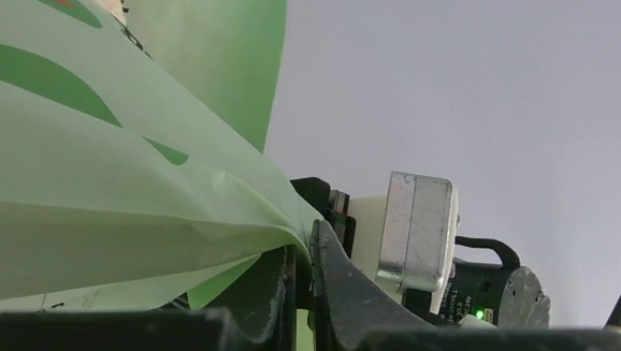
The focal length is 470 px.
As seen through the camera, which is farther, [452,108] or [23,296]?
[452,108]

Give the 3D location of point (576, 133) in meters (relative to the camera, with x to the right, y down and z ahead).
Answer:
(0.489, -0.077, 0.852)

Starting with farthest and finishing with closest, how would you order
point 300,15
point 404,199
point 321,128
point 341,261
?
point 321,128
point 300,15
point 404,199
point 341,261

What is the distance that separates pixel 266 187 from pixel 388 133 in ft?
2.480

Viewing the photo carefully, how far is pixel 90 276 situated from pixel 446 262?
11.4cm

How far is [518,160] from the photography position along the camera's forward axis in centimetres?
87.7

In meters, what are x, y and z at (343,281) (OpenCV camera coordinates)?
(0.006, 0.021, 0.092)

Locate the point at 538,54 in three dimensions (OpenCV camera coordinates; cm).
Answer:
(40.1, -21.4, 81.1)

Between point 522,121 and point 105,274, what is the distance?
859mm

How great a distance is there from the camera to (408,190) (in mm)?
169

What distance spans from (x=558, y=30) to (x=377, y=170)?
0.397 meters

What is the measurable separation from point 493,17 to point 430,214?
2.449 feet

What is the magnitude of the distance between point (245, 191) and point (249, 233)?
14 mm

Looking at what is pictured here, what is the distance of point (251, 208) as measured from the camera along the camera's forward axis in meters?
0.132

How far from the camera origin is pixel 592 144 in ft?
2.812

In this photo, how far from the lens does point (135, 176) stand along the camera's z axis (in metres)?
0.126

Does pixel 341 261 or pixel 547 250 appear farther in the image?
pixel 547 250

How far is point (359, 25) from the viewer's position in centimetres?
81.9

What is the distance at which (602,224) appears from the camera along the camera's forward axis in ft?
2.990

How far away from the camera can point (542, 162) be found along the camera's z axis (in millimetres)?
875

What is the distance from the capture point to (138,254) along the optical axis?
0.425 feet

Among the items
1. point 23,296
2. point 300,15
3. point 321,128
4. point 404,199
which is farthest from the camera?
point 321,128

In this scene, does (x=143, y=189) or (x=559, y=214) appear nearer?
(x=143, y=189)
